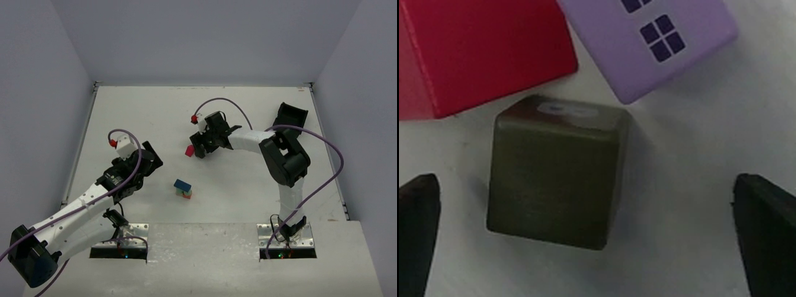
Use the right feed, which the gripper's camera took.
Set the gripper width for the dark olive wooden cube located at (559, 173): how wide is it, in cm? Probably around 3.0 cm.
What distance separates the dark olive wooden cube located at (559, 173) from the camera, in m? It's about 0.131 m away.
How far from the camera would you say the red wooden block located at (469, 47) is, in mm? Depth: 137 mm.
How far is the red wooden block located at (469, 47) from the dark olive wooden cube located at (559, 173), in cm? The distance is about 3.7 cm.
